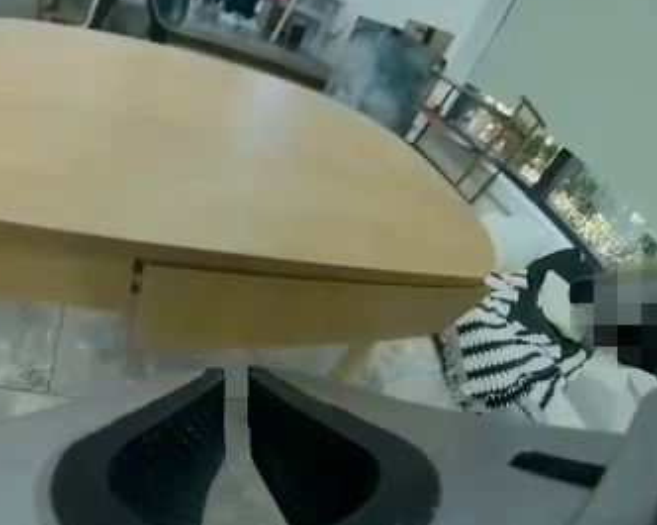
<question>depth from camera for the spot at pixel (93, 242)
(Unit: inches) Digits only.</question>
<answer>4.7</answer>
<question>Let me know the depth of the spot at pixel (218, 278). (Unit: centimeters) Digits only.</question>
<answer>17.3</answer>
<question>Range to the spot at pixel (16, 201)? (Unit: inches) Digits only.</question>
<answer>3.7</answer>
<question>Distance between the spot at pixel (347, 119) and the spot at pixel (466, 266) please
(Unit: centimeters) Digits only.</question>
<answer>33.8</answer>
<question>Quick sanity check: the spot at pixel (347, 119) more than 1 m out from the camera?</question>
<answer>No</answer>
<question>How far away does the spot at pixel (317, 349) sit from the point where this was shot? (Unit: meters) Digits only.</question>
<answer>0.718</answer>
